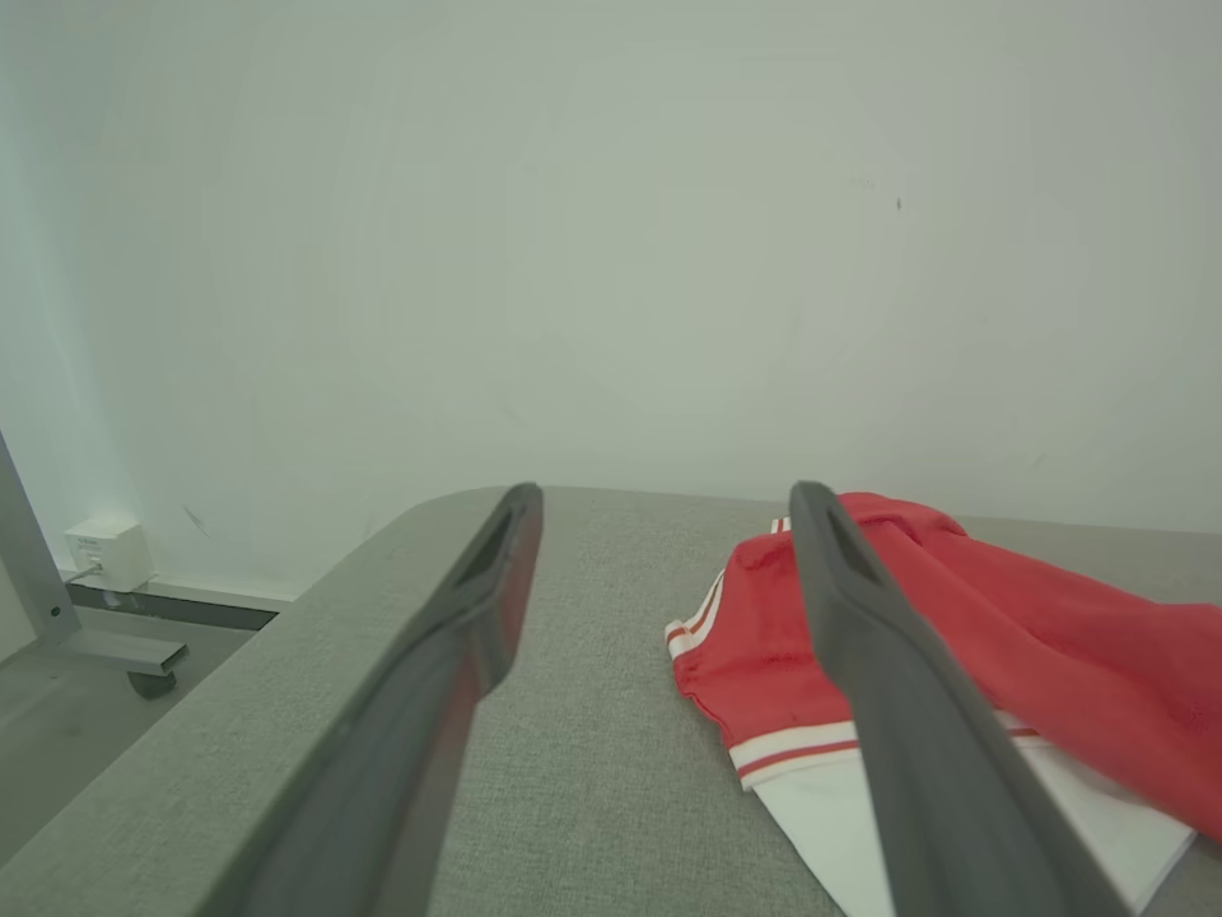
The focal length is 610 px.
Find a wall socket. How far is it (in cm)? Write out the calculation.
Pixel: (108, 550)
Endpoints: (101, 516), (117, 590)
Size in pixels = sqrt((117 - 101)^2 + (590 - 516)^2) = 76 px
True size: about 10.4 cm
Depth = focal length * true size / size in pixels = 610 * 10.4 / 76 = 83.5 cm
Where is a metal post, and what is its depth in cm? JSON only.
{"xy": [10, 535], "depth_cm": 66.7}
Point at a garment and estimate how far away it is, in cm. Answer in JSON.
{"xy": [1116, 689], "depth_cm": 25.7}
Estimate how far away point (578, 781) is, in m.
0.261
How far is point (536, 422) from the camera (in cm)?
69.7
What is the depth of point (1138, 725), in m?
0.242
